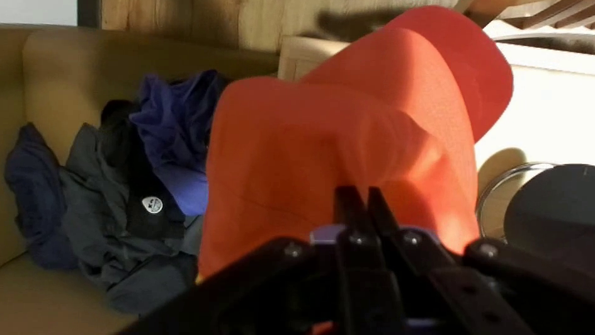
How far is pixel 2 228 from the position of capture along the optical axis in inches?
38.36

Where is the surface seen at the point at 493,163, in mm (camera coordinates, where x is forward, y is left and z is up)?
(546, -226, 5)

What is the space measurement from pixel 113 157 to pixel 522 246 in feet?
2.341

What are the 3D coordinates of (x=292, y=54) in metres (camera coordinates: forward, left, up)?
(0.562, 0.007, 0.137)

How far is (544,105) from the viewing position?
1.710ft

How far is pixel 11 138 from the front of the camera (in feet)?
3.131

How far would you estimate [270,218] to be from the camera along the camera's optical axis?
0.175m

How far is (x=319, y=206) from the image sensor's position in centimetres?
17.0

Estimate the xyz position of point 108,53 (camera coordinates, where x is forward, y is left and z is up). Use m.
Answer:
(0.928, 0.387, 0.234)

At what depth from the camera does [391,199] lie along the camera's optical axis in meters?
0.169

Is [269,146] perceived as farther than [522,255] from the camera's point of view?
Yes

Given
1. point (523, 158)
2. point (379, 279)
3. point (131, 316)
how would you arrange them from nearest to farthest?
point (379, 279), point (523, 158), point (131, 316)

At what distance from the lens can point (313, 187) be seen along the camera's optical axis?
0.170 m

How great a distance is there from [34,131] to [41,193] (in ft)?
0.456

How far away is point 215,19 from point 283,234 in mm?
1260

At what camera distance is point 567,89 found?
20.24 inches

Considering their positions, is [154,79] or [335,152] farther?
[154,79]

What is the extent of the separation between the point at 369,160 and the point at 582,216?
0.311 meters

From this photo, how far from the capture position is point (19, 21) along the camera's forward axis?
1068 mm

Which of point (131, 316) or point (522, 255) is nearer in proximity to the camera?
point (522, 255)

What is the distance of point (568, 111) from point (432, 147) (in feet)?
1.381

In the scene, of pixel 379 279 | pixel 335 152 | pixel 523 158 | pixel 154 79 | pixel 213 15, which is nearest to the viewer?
pixel 379 279
